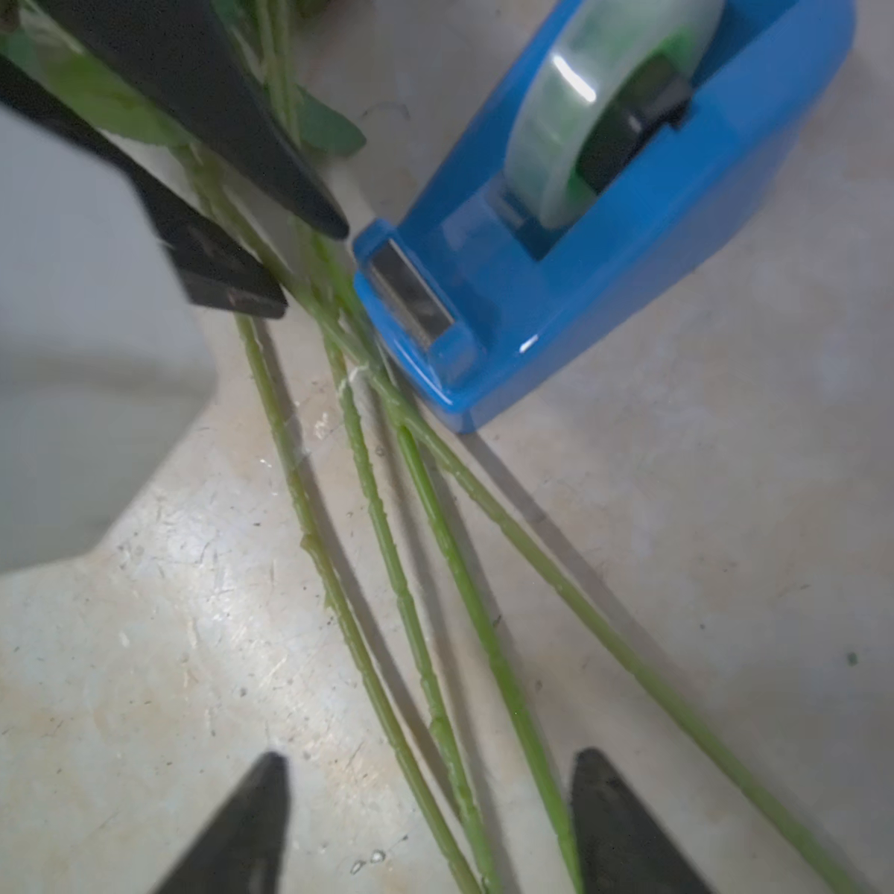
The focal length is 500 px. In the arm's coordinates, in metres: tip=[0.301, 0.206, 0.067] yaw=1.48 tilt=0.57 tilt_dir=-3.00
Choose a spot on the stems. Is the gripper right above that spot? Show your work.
Stems: pixel (398, 590)
Going straight down, the gripper lands at: (463, 664)
Gap right in the picture ≈ -0.019 m
Gap up in the picture ≈ 0.019 m
Picture right, in the arm's axes = (cos(yaw), sin(yaw)) = (cos(1.48), sin(1.48)) = (0.091, 0.996)
Picture up, in the arm's axes = (-sin(yaw), cos(yaw)) = (-0.996, 0.091)
Move = gap right · picture right + gap up · picture up = -0.019 · (0.091, 0.996) + 0.019 · (-0.996, 0.091) = (-0.021, -0.017) m
Goal = tip + move = (0.301, 0.206) + (-0.021, -0.017) = (0.280, 0.189) m
Length of the move = √((-0.021)² + (-0.017)²) = 0.027 m
Lined up (within 0.02 m)? 0.027 ≥ 0.02, so no
